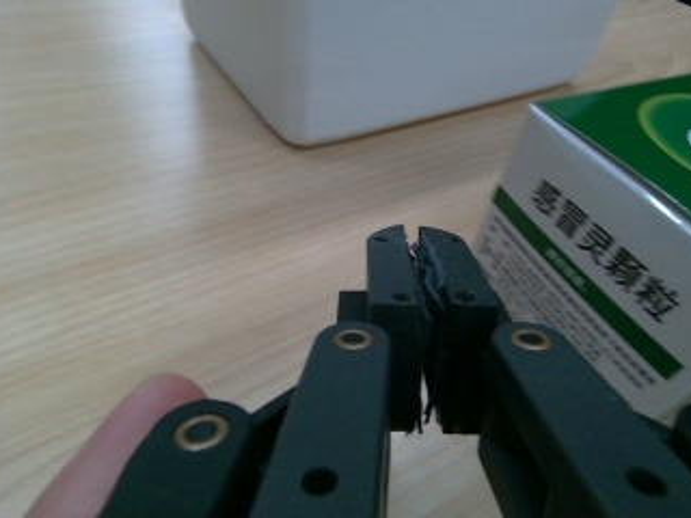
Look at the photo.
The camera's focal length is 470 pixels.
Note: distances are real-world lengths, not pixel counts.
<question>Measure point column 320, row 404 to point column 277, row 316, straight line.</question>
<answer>10 centimetres</answer>
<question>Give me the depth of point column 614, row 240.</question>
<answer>12 centimetres</answer>
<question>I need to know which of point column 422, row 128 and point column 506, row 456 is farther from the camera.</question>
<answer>Point column 422, row 128</answer>
